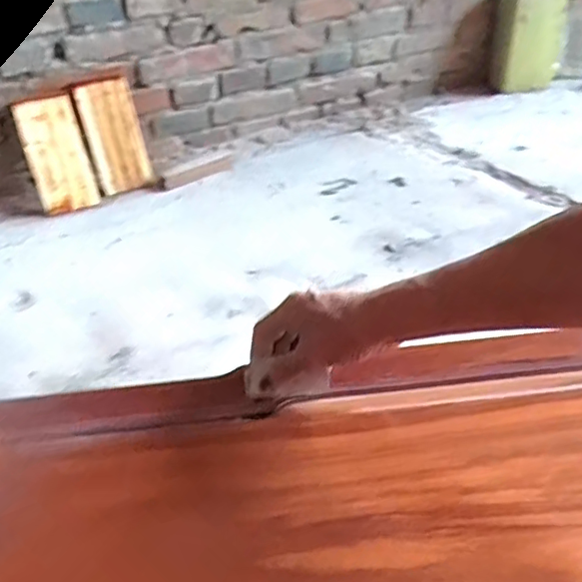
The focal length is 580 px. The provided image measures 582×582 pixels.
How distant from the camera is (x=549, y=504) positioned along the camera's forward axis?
42.1cm

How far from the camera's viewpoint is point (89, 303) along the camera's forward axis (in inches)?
43.21

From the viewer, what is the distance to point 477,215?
1.239 metres

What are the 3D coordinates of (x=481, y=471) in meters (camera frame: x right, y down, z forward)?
(0.149, 0.141, 0.448)

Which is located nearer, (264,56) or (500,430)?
(500,430)

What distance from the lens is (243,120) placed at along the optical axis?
1.695m

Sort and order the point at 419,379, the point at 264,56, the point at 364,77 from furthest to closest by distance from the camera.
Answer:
the point at 364,77 > the point at 264,56 > the point at 419,379

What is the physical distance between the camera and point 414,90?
196.7cm

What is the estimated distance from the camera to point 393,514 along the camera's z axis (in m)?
0.427

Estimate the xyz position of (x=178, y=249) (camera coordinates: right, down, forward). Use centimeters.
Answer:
(-24.0, -8.9, 123.2)

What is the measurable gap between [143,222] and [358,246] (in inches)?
19.31

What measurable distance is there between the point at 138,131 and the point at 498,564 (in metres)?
1.370

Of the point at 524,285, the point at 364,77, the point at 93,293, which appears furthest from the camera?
the point at 364,77

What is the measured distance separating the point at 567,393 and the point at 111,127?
130.1cm

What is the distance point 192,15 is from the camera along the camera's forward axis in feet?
5.060

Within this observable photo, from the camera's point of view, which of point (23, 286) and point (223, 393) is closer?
point (223, 393)

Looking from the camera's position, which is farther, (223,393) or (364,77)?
(364,77)

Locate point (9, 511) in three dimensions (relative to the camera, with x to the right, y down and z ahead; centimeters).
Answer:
(-21.1, 16.5, 43.0)

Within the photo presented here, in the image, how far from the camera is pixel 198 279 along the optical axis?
1.140 metres

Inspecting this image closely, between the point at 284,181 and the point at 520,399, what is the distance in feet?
3.378

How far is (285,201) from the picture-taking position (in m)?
1.360

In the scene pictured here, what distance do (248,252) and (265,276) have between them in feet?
0.434

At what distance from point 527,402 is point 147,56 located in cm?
136.8
